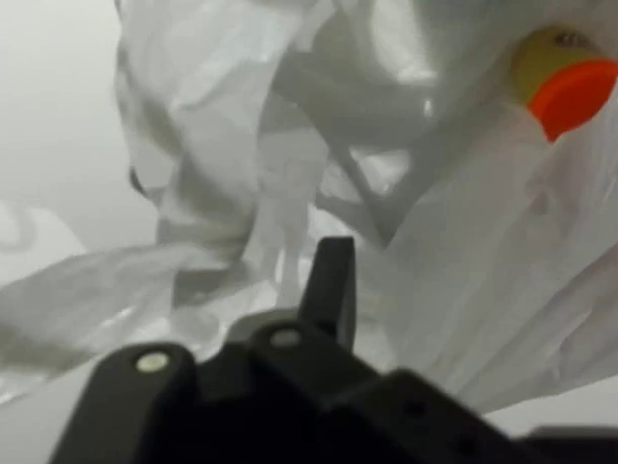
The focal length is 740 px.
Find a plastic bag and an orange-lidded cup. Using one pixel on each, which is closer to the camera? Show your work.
Plastic bag: at (320, 116), depth ~ 32.9 cm
Orange-lidded cup: at (563, 73), depth ~ 28.1 cm
Depths: 28.1 < 32.9
Answer: orange-lidded cup
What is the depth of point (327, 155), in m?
0.327
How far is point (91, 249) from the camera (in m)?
0.362
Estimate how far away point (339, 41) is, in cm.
31.2
